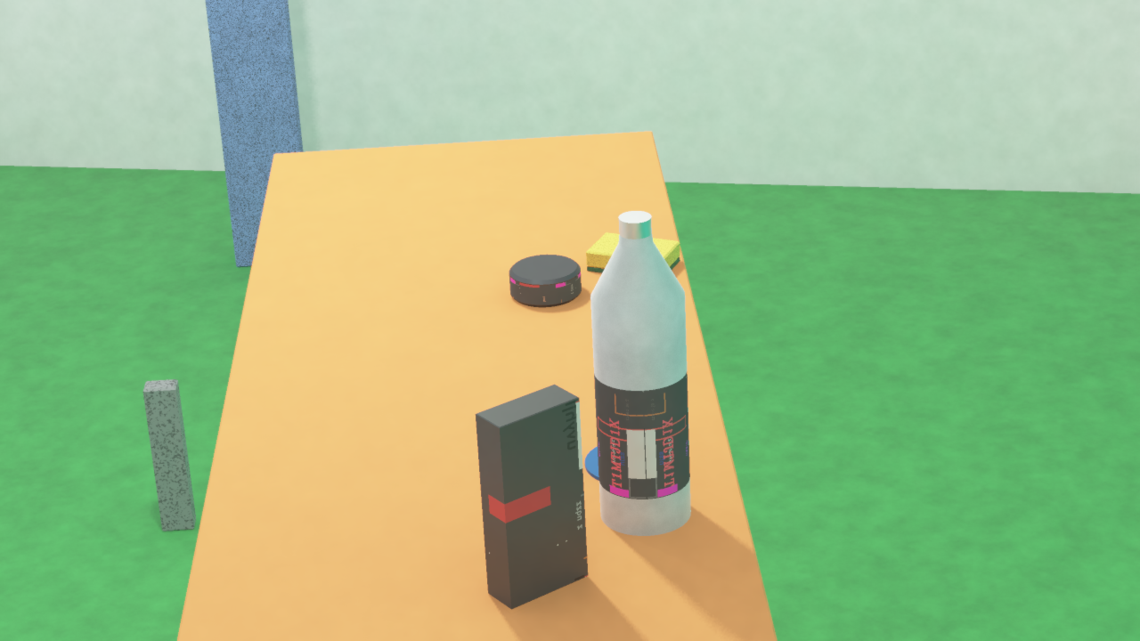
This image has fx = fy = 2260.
Tell me how far into the scene the spot at (296, 226) sits, measured from the camera. Use metres. Reply in plain English.
=> Looks like 2.92 meters.
Tell me how far into the scene the spot at (652, 468) sits, measured from the camera. Use metres. Reply in plain English.
=> Looks like 2.13 meters.
Tell me how far into the scene the can at pixel (545, 280) sits, measured from the camera. Use metres. Reply in plain English.
=> Looks like 2.64 meters.
Tell me how far into the scene the bottle at pixel (640, 386) sits, measured from the camera. Use metres. Reply in plain English.
=> Looks like 2.09 meters.
Tell me how far into the scene the box at pixel (533, 495) sits, measured from the camera. Use metres. Reply in plain English.
=> Looks like 2.02 meters.
Tell me how far into the scene the spot at (123, 458) sits, measured from the camera. Use metres. Reply in plain English.
=> Looks like 4.37 meters.
need distance the can at pixel (545, 280) to the box at pixel (533, 495)
Use metres. Reply in plain English.
=> Just about 0.65 meters.
Report the point-to-point distance between the bottle at pixel (640, 386) and the spot at (654, 253). Use metres. Reply in plain English.
=> 0.13 meters or so.
